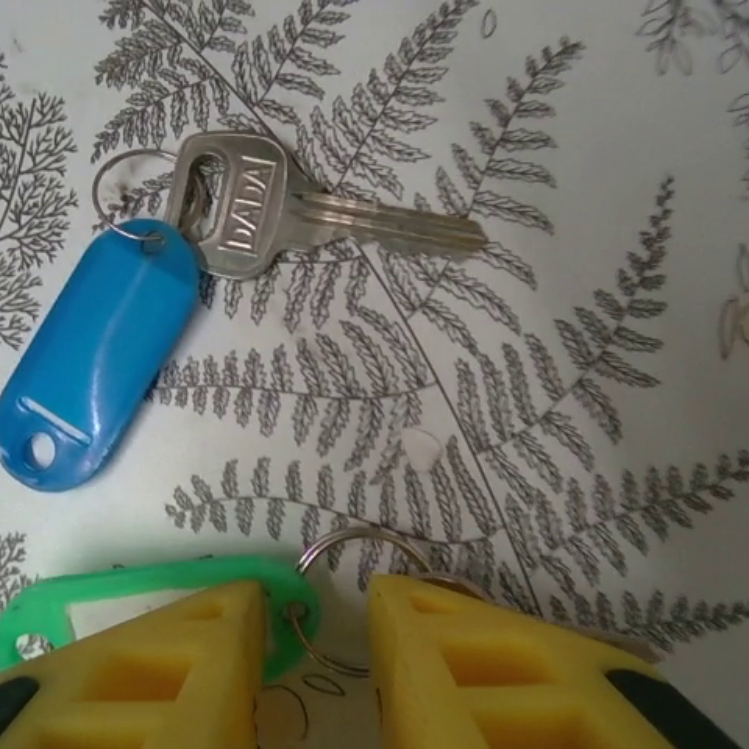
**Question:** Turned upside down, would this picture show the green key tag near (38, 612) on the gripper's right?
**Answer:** yes

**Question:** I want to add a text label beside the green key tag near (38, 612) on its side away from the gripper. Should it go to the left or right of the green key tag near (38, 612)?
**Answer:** left

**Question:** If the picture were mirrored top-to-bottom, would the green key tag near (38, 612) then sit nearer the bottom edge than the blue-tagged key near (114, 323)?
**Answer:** no

